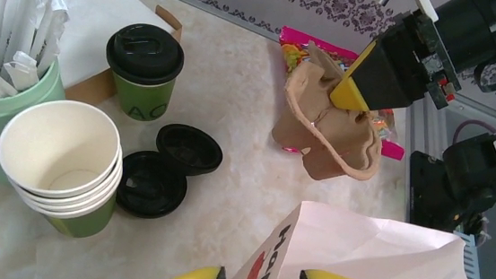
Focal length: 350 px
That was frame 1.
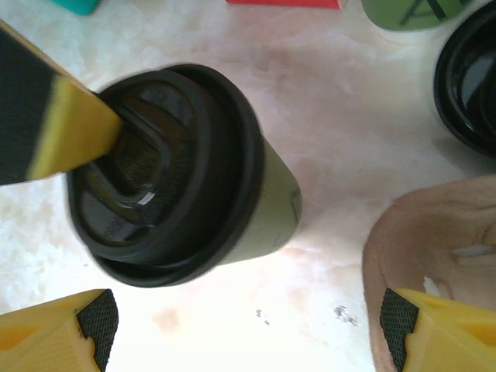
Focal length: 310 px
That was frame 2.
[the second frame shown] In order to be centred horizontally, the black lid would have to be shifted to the left.
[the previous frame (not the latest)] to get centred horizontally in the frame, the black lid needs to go right.
